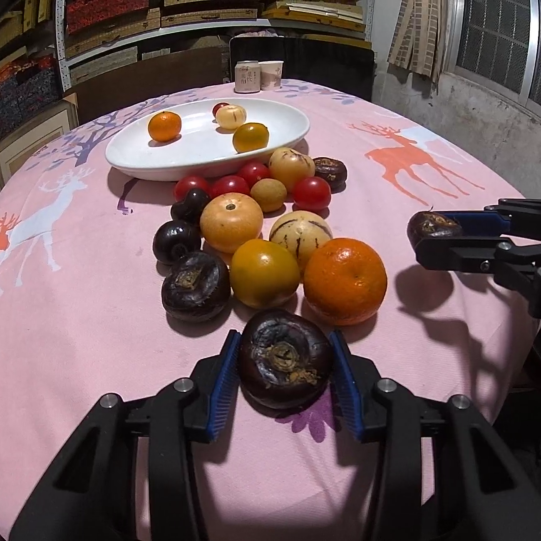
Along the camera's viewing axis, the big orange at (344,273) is 11.8 cm out.
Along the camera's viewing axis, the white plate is 26.5 cm out.
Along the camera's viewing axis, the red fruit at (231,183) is 18.6 cm out.
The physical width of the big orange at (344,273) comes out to 4.3 cm.
